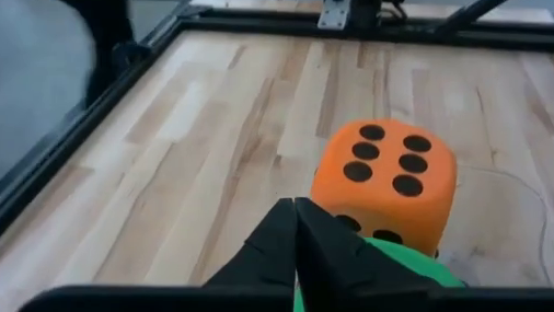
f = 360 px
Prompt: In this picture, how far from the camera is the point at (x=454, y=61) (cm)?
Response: 60

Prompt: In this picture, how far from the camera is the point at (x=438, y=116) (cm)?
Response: 50

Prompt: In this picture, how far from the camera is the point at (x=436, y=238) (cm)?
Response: 21

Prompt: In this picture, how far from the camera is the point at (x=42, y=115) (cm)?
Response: 210

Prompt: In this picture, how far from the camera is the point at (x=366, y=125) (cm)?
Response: 25

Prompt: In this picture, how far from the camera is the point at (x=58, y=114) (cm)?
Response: 211

